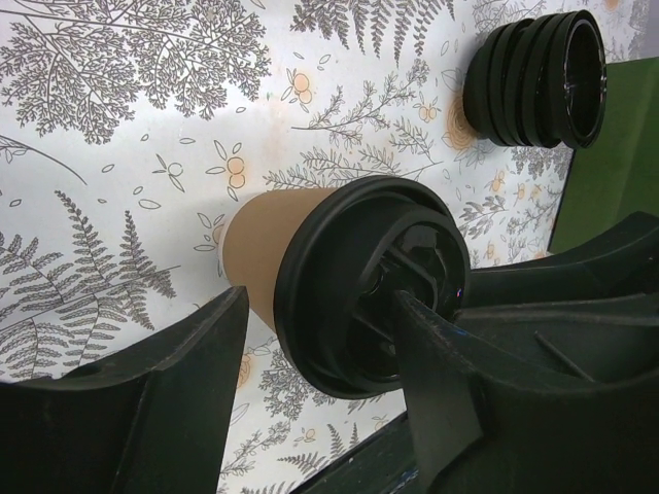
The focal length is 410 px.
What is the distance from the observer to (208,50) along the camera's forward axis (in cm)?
19.2

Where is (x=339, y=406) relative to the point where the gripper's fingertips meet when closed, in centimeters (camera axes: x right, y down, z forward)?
(1.5, 9.7, 14.9)

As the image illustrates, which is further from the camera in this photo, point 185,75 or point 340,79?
point 340,79

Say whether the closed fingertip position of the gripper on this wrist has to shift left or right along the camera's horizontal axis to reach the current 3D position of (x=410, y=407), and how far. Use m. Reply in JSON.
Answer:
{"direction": "right", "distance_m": 0.027}

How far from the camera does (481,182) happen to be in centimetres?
34.9

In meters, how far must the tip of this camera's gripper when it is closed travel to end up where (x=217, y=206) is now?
0.09

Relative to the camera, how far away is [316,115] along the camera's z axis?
23.6 cm

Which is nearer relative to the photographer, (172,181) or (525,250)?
(172,181)

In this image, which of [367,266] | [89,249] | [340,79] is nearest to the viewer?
[367,266]

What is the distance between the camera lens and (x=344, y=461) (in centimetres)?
31.7

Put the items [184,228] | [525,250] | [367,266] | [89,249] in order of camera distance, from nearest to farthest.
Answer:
[367,266], [89,249], [184,228], [525,250]

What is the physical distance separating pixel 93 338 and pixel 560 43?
312 mm

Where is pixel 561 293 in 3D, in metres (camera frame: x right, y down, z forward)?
(0.114, 0.020, 0.189)

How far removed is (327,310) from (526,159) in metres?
0.34

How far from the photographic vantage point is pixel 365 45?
24.6 centimetres

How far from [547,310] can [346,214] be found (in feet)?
0.30

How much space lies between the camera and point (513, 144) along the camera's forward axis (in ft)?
1.01

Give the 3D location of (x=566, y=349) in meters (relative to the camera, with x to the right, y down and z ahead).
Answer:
(0.098, 0.039, 0.159)

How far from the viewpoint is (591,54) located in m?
0.29

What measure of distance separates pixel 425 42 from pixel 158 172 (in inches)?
7.97

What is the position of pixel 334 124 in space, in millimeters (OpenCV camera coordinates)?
(8, -77, 245)

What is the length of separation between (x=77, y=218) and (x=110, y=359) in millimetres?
116

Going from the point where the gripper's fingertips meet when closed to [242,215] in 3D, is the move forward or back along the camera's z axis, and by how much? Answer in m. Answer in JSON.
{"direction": "forward", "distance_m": 0.043}

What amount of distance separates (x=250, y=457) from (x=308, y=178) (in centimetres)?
18.1

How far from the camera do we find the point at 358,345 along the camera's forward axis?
0.458ft

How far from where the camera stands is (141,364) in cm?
7.9

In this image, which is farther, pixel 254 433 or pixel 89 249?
pixel 254 433
